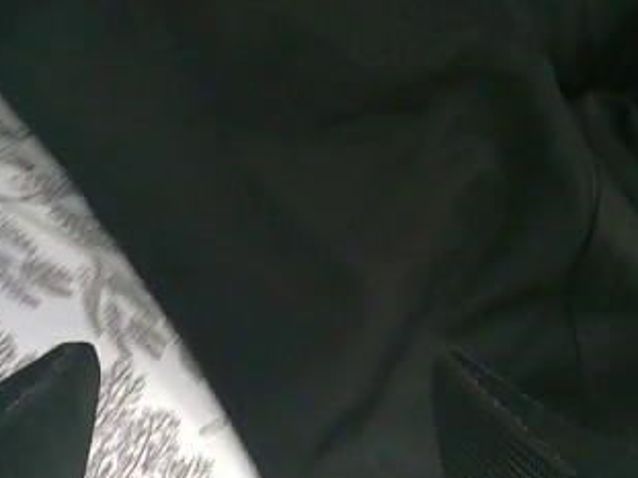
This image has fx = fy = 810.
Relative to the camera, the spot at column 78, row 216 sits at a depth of 17.9cm.
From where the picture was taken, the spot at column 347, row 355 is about 19.9cm away.
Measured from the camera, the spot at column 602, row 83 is 20.2cm away.
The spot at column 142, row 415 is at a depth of 19.6cm.
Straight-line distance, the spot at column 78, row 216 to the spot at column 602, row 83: 13.0cm.
